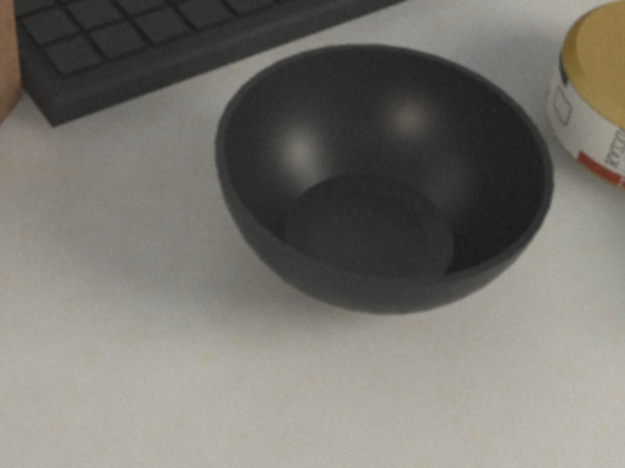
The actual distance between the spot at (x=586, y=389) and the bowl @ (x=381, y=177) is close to 4.2 in.
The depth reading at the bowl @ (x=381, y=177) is 18.1 in.
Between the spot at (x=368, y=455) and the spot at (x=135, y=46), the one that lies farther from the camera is the spot at (x=135, y=46).
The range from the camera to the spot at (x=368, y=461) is 15.2 in.
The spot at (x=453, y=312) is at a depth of 16.8 in.
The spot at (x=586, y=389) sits 16.2 in from the camera.
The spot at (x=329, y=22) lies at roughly 20.3 in from the camera.
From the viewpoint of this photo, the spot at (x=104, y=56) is 18.7 in away.
